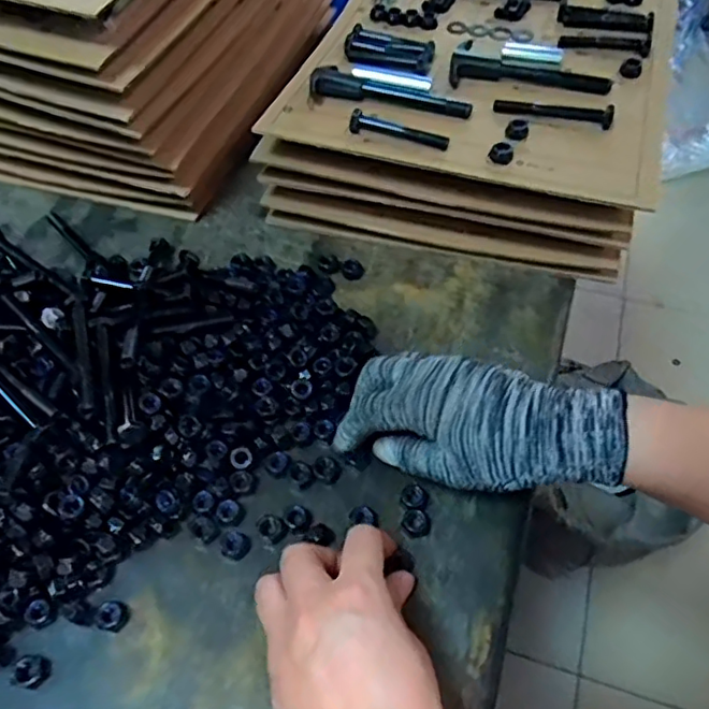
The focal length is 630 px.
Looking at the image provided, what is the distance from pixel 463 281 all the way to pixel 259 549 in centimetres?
26.3

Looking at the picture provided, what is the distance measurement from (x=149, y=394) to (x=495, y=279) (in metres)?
0.283

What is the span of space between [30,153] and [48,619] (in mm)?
412

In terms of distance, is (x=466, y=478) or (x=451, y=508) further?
(x=451, y=508)

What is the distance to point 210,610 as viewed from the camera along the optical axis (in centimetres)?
37.7

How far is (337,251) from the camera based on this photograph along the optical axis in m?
0.543

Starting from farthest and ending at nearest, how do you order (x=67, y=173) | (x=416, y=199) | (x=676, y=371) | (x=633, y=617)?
(x=676, y=371), (x=633, y=617), (x=67, y=173), (x=416, y=199)

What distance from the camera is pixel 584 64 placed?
540 millimetres

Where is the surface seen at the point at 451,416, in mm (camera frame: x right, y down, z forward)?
(54, 35, 356)

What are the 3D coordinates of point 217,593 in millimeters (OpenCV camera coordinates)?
(-83, 144, 383)

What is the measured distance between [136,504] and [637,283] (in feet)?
4.338

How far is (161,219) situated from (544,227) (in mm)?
339

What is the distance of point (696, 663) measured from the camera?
3.271ft

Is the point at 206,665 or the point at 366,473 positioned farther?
the point at 366,473

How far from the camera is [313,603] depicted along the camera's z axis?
31.2cm

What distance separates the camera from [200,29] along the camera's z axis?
20.84 inches

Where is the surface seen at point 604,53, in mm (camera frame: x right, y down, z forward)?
(213, -257, 541)

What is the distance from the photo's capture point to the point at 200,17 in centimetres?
52.6

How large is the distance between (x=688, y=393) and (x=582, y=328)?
0.835 ft

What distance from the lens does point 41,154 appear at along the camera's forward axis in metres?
0.573

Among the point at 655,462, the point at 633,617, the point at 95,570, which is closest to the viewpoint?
the point at 655,462

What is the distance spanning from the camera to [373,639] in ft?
0.948
